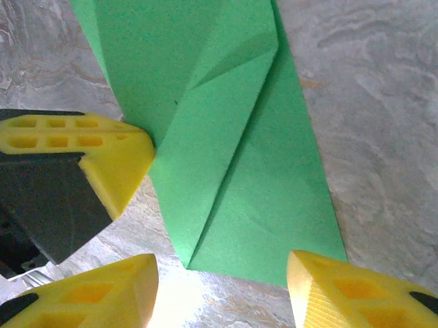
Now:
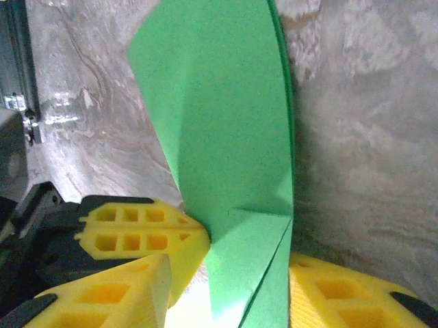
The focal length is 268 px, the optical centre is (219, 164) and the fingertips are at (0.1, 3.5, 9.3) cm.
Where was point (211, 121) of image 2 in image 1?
out of view
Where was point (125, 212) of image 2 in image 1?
[48, 121]
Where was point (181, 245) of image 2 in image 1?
[118, 143]
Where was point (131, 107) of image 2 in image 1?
[48, 20]
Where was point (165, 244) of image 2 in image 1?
[99, 142]
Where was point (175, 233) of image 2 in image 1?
[111, 135]
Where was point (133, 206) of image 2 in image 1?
[59, 117]
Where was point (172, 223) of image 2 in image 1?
[107, 128]
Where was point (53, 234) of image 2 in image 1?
out of view
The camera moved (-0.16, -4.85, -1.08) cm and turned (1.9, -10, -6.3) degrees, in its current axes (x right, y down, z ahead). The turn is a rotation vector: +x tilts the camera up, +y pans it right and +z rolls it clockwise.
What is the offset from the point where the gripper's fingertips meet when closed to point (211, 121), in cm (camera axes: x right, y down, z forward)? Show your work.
In image 1: out of view, so can't triangulate
Estimated depth ≈ 11.8 cm
Right of the camera = (x - centre x) × depth / focal length = (211 - 219) × 11.8 / 268 = -0.4 cm
Down from the camera = (y - centre y) × depth / focal length = (121 - 164) × 11.8 / 268 = -1.9 cm
From the fingertips = (right, down, depth) - fingertips = (-0.4, -1.9, 11.8) - (0.1, 3.5, 9.3) = (-0.5, -5.4, 2.5) cm
Between the fingers? no
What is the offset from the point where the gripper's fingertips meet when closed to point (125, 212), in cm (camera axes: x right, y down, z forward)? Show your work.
In image 1: (48, 121)
Lens distortion: small
Corrected for the turn = (48, 121) rotated by (-1.9, 10, 6.3) degrees = (113, 119)
Parallax in y = 119 - 212 = -93 px
Pixels from centre = 119 - 164 = -45 px
Depth = (focal length × move down - pixels from centre × move ahead) / parallax = (268 × (-4.85) - (-45) × (-1.08)) / (-93) = (-1299.8 - 48.6) / (-93) = -1348.4 / (-93) = 14.5 cm
Right of the camera = (x - centre x) × depth / focal length = (125 - 219) × 14.5 / 268 = -5.1 cm
Down from the camera = (y - centre y) × depth / focal length = (212 - 164) × 14.5 / 268 = 2.6 cm
From the fingertips = (right, down, depth) - fingertips = (-5.1, 2.6, 14.5) - (0.1, 3.5, 9.3) = (-5.2, -0.9, 5.2) cm
Between the fingers? no
